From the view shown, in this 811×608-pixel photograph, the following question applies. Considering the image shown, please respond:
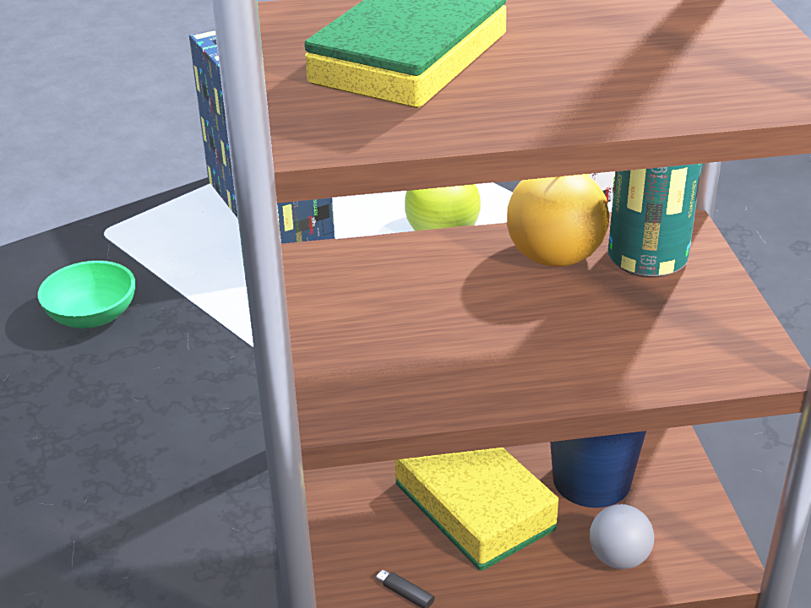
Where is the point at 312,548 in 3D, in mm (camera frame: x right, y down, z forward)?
(-64, 170, 837)

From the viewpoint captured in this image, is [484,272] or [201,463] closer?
[484,272]

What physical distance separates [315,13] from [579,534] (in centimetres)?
39.8

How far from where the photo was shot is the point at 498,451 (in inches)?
34.11

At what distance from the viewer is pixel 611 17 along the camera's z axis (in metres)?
0.70

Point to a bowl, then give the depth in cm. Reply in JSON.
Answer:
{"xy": [87, 294], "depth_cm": 110.8}

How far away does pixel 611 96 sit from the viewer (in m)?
0.62

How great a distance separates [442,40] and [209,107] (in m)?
0.61

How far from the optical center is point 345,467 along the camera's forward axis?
0.90 m

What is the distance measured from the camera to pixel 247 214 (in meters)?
0.56

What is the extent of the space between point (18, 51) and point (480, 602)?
115.19 inches

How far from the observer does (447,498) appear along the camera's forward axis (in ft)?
2.72

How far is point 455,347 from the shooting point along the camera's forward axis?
0.73 metres

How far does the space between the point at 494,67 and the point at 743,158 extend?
141mm

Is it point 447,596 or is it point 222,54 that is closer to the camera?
point 222,54

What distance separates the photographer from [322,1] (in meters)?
0.73

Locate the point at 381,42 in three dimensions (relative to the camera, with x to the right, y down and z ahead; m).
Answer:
(-0.012, -0.134, 0.618)

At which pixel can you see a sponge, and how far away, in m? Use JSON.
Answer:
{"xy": [480, 502], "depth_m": 0.826}

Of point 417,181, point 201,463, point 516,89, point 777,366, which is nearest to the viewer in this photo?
point 417,181
